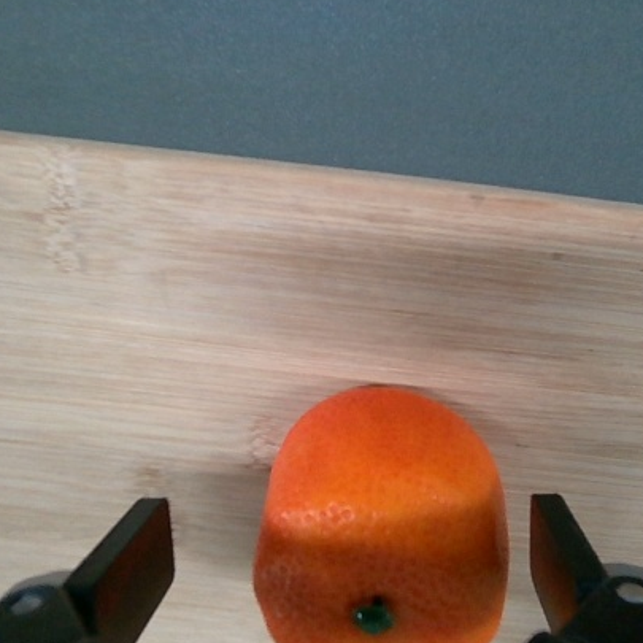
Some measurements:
To reach the wooden cutting board at pixel (113, 321), the orange at pixel (381, 559) would have to move horizontally in the image, toward the left.
The wooden cutting board at pixel (113, 321) is the target; the vertical direction the orange at pixel (381, 559) needs to travel in the image is up.
